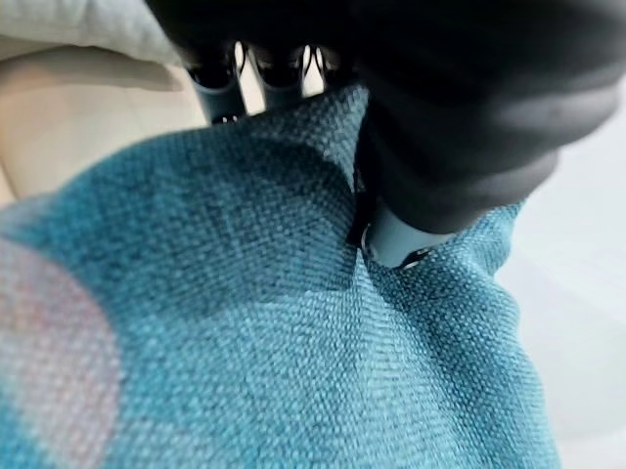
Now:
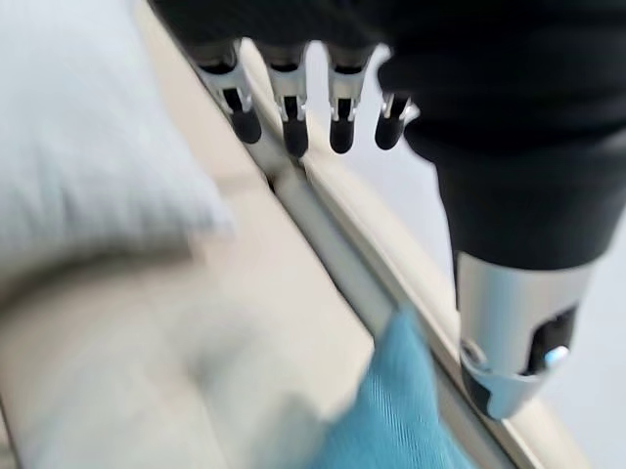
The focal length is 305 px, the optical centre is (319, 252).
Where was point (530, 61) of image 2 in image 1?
on the gripper
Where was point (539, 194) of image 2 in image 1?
on the gripper
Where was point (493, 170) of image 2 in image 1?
on the gripper
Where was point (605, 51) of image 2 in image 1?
on the gripper
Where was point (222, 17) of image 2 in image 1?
on the gripper
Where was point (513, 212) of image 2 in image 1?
on the gripper
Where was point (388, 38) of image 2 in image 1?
on the gripper
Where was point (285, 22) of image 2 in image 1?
on the gripper
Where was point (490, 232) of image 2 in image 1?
on the gripper
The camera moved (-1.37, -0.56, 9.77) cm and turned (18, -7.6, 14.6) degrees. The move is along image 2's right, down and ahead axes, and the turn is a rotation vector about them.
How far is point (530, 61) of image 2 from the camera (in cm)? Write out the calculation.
Match in image 1: it moves with the camera, so can't triangulate
Estimated depth: about 3.8 cm
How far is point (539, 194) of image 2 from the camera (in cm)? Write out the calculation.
Match in image 1: it moves with the camera, so can't triangulate
Estimated depth: about 4.8 cm
